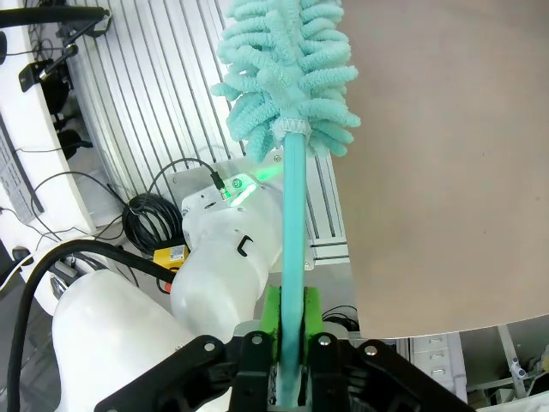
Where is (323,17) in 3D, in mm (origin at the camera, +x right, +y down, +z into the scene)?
(29, -101, 137)

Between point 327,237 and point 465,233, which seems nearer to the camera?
point 465,233

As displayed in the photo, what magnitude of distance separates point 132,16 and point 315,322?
505 mm

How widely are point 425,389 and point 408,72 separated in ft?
0.94

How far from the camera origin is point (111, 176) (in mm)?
575

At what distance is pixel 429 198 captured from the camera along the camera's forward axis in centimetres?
32.3

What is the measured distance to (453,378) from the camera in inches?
42.74

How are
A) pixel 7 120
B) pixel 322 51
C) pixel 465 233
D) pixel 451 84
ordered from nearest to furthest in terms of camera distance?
pixel 322 51 < pixel 451 84 < pixel 465 233 < pixel 7 120

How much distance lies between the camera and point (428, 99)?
0.27 meters

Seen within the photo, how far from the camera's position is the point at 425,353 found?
48.53 inches

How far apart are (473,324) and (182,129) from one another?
0.55m

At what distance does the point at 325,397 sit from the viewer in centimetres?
8.1

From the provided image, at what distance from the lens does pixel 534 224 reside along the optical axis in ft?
0.92

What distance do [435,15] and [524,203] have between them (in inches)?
9.12

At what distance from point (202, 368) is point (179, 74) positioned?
451 millimetres

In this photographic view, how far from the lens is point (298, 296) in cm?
13.2

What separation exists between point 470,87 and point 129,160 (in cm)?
55.1

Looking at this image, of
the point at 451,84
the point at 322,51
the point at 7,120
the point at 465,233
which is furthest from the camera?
the point at 7,120

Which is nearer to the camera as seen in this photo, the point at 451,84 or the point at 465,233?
the point at 451,84

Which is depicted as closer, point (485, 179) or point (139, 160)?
point (485, 179)

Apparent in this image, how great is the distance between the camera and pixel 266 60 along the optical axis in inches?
5.17

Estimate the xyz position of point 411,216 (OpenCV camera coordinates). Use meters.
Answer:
(0.168, 0.002, 0.342)

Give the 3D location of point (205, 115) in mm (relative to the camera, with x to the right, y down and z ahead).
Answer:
(-95, -153, 458)
